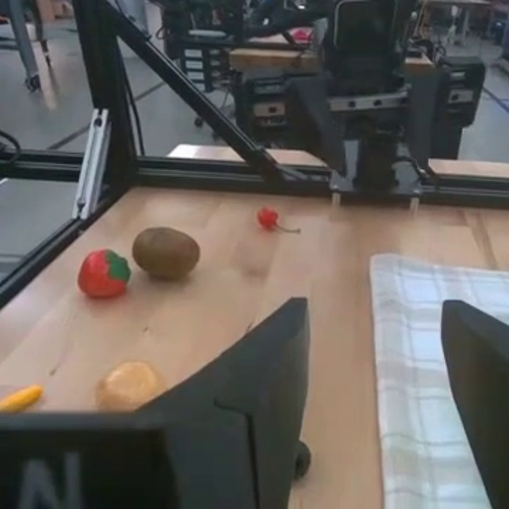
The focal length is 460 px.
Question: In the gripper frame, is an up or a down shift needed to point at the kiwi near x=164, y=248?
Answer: Shift down.

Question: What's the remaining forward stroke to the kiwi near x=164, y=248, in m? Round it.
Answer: 0.32 meters in the pointing direction.

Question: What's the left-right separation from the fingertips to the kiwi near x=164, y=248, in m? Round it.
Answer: Approximately 0.17 meters left.

